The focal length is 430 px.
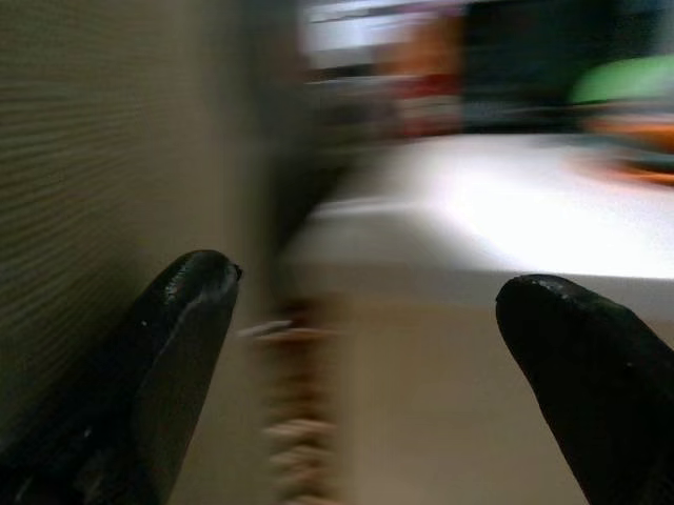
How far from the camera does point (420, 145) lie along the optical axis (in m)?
0.877

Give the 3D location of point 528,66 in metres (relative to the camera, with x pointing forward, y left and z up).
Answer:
(0.985, -0.443, 0.420)

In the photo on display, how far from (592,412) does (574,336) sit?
0.013 meters

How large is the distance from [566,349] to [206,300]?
6.9 centimetres

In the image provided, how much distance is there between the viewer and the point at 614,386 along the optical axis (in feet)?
0.223

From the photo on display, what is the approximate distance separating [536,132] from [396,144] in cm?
28.0

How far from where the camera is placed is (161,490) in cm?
6.7

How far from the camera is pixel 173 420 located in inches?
2.69

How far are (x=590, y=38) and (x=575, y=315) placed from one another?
110.9 centimetres

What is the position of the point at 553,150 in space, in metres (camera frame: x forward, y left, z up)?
(0.870, -0.442, 0.198)

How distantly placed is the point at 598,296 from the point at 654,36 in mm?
1128

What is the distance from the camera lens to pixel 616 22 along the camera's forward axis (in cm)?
91.8

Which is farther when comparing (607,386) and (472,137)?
(472,137)

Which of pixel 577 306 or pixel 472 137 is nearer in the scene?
pixel 577 306

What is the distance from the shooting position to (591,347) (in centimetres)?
7.4

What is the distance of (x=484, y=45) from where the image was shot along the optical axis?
0.995 metres

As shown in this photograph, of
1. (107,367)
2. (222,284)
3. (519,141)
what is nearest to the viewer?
(107,367)

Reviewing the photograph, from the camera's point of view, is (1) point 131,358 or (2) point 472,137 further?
(2) point 472,137

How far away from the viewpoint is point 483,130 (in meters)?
0.906

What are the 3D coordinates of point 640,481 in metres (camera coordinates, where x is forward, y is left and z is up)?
(0.062, -0.044, -0.034)

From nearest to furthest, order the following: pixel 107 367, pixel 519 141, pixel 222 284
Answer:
pixel 107 367
pixel 222 284
pixel 519 141

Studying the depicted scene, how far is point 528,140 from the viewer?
846mm
